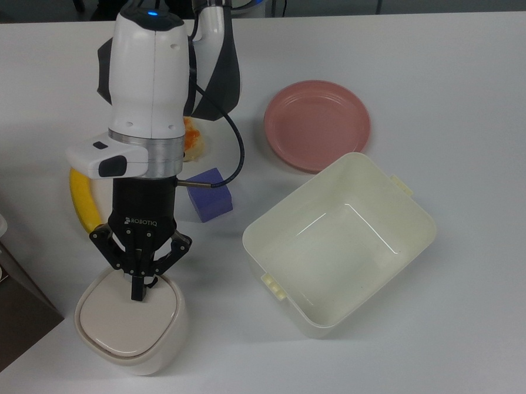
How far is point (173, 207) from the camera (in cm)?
65.6
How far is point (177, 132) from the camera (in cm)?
60.5
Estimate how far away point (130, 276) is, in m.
0.69
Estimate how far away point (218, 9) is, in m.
0.67
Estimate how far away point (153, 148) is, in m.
0.59
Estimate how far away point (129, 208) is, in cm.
62.3
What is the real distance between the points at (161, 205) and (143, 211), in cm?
2.2
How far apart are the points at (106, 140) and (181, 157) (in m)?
0.09
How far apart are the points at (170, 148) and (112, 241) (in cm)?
16.3
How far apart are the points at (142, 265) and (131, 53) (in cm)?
26.6
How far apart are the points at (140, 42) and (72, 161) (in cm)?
15.2
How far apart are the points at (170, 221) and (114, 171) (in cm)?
10.7
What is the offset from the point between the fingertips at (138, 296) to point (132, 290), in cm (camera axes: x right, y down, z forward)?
-0.5, -1.1, -1.6
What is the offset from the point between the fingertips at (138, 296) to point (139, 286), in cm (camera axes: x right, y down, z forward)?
0.5, -1.6, -1.8
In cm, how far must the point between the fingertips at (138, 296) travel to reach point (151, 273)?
4.6
